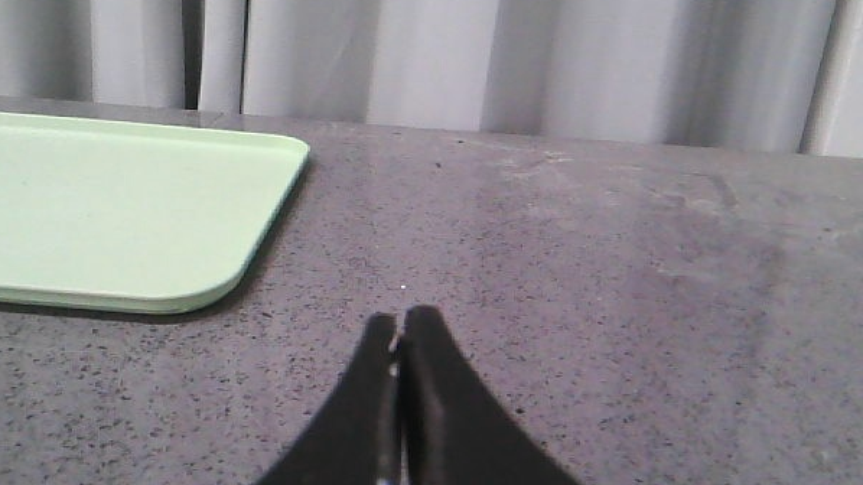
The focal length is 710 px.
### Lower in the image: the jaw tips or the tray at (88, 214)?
The jaw tips.

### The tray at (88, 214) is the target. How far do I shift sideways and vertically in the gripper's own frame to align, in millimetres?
188 millimetres to the left; 103 millimetres down.

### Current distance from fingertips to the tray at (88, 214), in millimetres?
360 millimetres.

